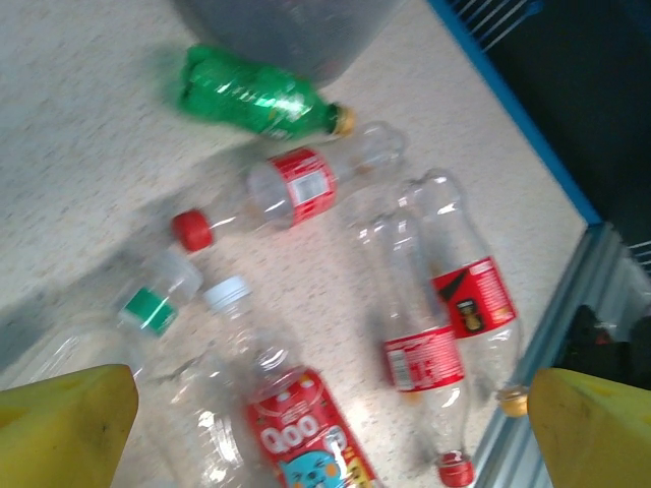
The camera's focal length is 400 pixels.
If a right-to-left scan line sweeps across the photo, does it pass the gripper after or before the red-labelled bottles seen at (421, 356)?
after

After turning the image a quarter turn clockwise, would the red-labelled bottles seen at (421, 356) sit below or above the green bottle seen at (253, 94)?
below

